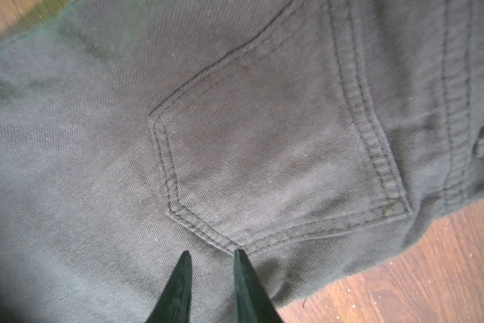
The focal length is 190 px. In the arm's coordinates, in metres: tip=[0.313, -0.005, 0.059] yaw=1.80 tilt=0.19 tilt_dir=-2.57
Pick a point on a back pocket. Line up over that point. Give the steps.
Back pocket: at (278, 167)
Where the gripper would land: (223, 216)
Offset right in the image ≈ 0.034 m
Offset up in the image ≈ 0.035 m
Image right, in the arm's axes = (cos(yaw), sin(yaw)) = (cos(1.80), sin(1.80)) = (-0.227, 0.974)
Image up, in the arm's axes = (-sin(yaw), cos(yaw)) = (-0.974, -0.227)
Move = offset right * image right + offset up * image up = 0.034 * (-0.227, 0.974) + 0.035 * (-0.974, -0.227) = (-0.042, 0.025) m
New position = tip + move = (0.313, -0.005) + (-0.042, 0.025) = (0.271, 0.020) m
Distance to move = sqrt((-0.042)^2 + 0.025^2) = 0.049 m
Lined up before the move (within 0.02 m)? 0.049 >= 0.02, so no
